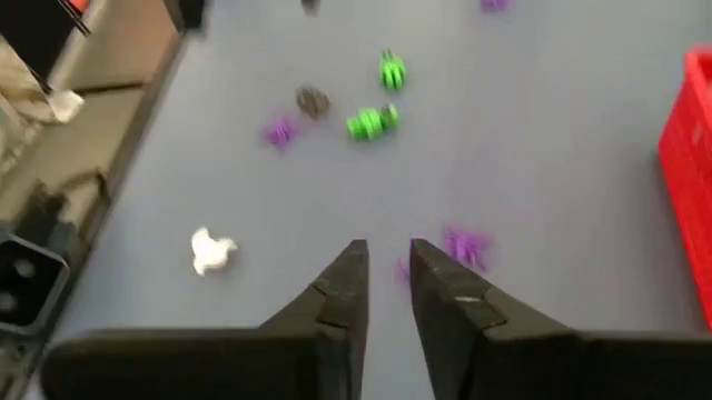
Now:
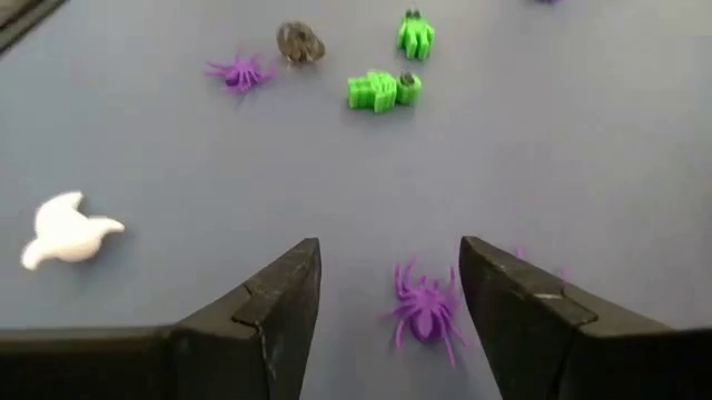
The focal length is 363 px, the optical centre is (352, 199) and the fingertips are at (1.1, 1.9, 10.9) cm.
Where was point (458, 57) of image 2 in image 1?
[427, 80]
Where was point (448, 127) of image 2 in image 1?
[423, 140]
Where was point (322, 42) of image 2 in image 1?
[326, 96]
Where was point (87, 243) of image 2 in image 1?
[222, 258]
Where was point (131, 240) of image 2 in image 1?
[243, 254]
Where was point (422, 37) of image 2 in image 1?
[395, 74]
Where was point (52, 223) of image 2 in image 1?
[201, 247]
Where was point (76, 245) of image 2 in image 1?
[217, 259]
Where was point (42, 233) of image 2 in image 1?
[197, 254]
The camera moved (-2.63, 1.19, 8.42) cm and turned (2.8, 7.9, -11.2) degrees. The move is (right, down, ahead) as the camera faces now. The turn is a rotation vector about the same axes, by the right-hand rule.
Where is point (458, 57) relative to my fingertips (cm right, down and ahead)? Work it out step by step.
In image 1: (427, 80)
Lens distortion: small
Without the rotation = (427, 80) rotated by (-2.8, -7.9, 11.2) degrees = (395, 113)
Disparity in x = 395 - 458 = -63 px
Pixels from centre = 395 - 352 = 43 px
Depth = (focal length · move right - pixels from centre · move ahead) / disparity = (363 · (-2.63) - 43 · 8.42) / (-63) = (-954.69 - 362.06) / (-63) = -1316.75 / (-63) = 20.9 cm
Right of the camera = (x - centre x) · depth / focal length = (458 - 352) · 20.9 / 363 = 6.1 cm
Down from the camera = (y - centre y) · depth / focal length = (57 - 199) · 20.9 / 363 = -8.2 cm
From the fingertips = (right, down, depth) - fingertips = (6.1, -8.2, 20.9) - (1.1, 1.9, 10.9) = (5.0, -10.1, 10.0) cm
If I closed now, would that point be between the fingertips? no
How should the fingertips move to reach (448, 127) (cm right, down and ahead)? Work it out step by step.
In image 1: (423, 140)
Lens distortion: small
Without the rotation = (423, 140) rotated by (-2.8, -7.9, 11.2) degrees = (380, 169)
Disparity in x = 380 - 448 = -68 px
Pixels from centre = 380 - 352 = 28 px
Depth = (focal length · move right - pixels from centre · move ahead) / disparity = (363 · (-2.63) - 28 · 8.42) / (-68) = (-954.69 - 235.76) / (-68) = -1190.45 / (-68) = 17.5 cm
Right of the camera = (x - centre x) · depth / focal length = (448 - 352) · 17.5 / 363 = 4.6 cm
Down from the camera = (y - centre y) · depth / focal length = (127 - 199) · 17.5 / 363 = -3.5 cm
From the fingertips = (right, down, depth) - fingertips = (4.6, -3.5, 17.5) - (1.1, 1.9, 10.9) = (3.5, -5.4, 6.6) cm
If I closed now, would that point be between the fingertips? no
